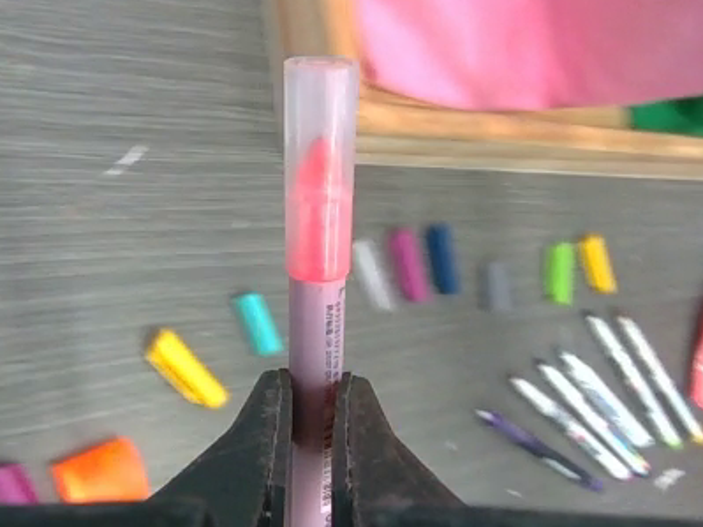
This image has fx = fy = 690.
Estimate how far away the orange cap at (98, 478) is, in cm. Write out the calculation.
Physical size ≈ 3.4 cm
Edge pixels: (58, 492), (143, 464)
Size in the image = √((143 - 58)² + (492 - 464)²) = 89 px
Depth = focal length × physical size / size in the image = 690 × 3.4 / 89 = 26.4 cm
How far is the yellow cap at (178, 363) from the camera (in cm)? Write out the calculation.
Physical size ≈ 4.4 cm
Edge pixels: (153, 338), (221, 406)
Size in the image = √((221 - 153)² + (406 - 338)²) = 96 px
Depth = focal length × physical size / size in the image = 690 × 4.4 / 96 = 31.6 cm
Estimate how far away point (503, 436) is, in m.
0.42
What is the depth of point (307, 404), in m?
0.14
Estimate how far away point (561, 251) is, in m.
0.46
